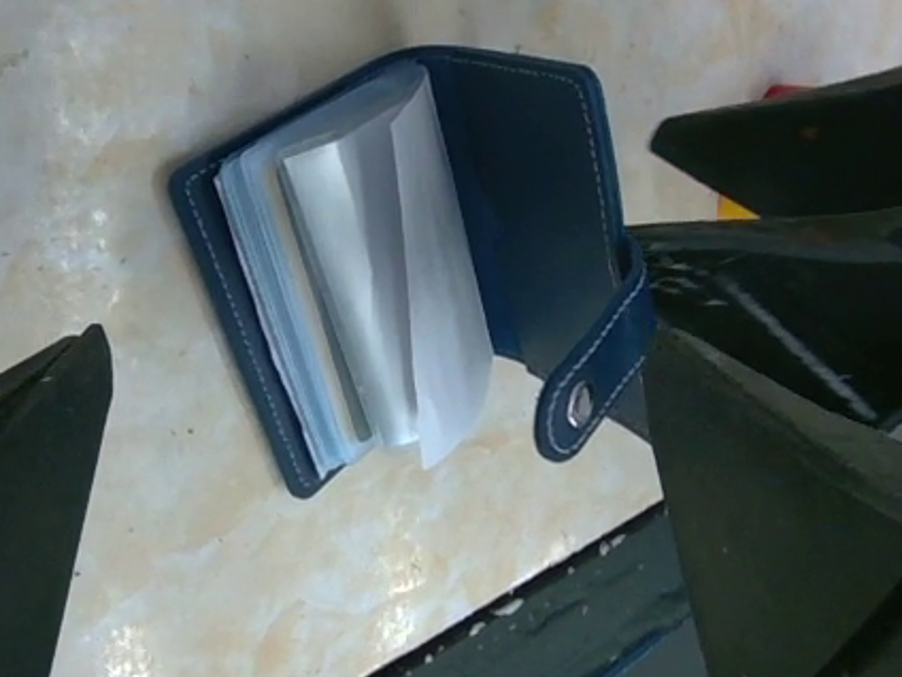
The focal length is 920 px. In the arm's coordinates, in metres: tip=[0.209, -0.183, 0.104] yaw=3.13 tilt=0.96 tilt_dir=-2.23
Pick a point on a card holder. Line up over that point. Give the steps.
Card holder: pixel (520, 105)
Going straight down, the gripper lands at: (121, 269)
Error right in the picture ≈ 0.081 m
Error up in the picture ≈ 0.038 m
Picture right, in the arm's axes = (cos(yaw), sin(yaw)) = (cos(3.13), sin(3.13)) = (-1.000, 0.012)
Picture up, in the arm's axes = (-sin(yaw), cos(yaw)) = (-0.012, -1.000)
Move = error right · picture right + error up · picture up = 0.081 · (-1.000, 0.012) + 0.038 · (-0.012, -1.000) = (-0.081, -0.037) m
Goal = tip + move = (0.209, -0.183) + (-0.081, -0.037) = (0.128, -0.220) m
Length of the move = √((-0.081)² + (-0.037)²) = 0.089 m
Lined up already (within 0.02 m)? 0.089 ≥ 0.02, so no
